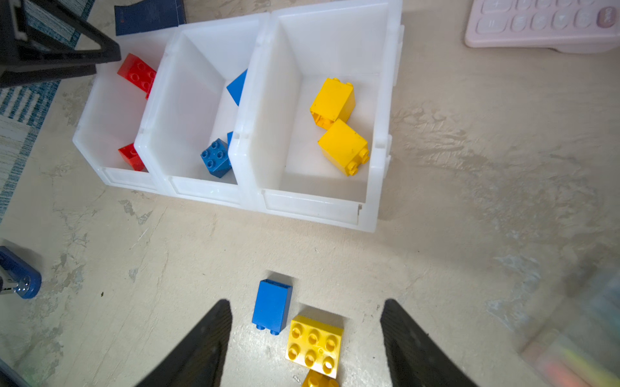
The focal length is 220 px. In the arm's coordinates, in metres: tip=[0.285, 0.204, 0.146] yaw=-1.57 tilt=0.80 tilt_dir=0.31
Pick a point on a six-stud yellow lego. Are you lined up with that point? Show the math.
Six-stud yellow lego: pixel (313, 348)
Going straight down, the gripper lands at: (344, 282)
Gap right in the image ≈ -0.028 m
Gap up in the image ≈ -0.051 m
Image right, in the arm's axes = (cos(yaw), sin(yaw)) = (cos(-1.57), sin(-1.57)) = (0.001, -1.000)
Image up, in the arm's axes = (-sin(yaw), cos(yaw)) = (1.000, 0.001)
Move = gap right · image right + gap up · image up = -0.028 · (0.001, -1.000) + (-0.051) · (1.000, 0.001) = (-0.051, 0.028) m
Target = tip + move = (0.285, 0.204) + (-0.051, 0.028) = (0.234, 0.232) m
Length of the move = √((-0.051)² + 0.028²) = 0.058 m
Lined up (within 0.02 m)? 0.058 ≥ 0.02, so no
